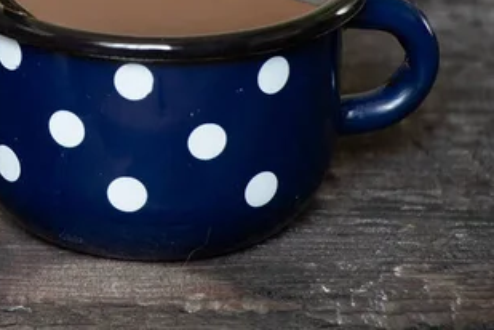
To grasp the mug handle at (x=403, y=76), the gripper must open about 0.024 meters.
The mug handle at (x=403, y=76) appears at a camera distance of 0.546 meters.
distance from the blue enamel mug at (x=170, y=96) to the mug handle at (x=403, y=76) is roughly 0.072 meters
